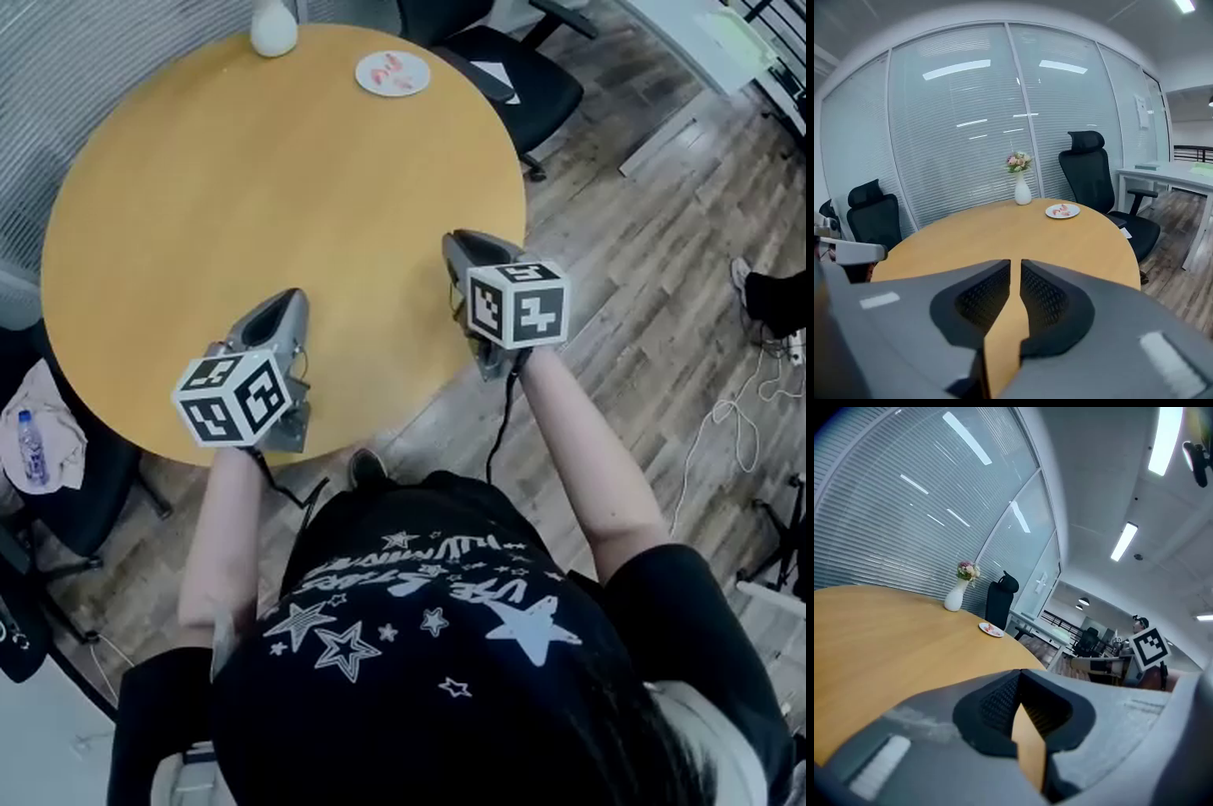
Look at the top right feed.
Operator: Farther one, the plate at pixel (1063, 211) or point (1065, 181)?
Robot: point (1065, 181)
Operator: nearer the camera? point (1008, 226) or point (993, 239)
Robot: point (993, 239)
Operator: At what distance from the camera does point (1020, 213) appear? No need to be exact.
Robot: ~66 centimetres
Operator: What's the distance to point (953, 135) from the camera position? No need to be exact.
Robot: ~84 centimetres
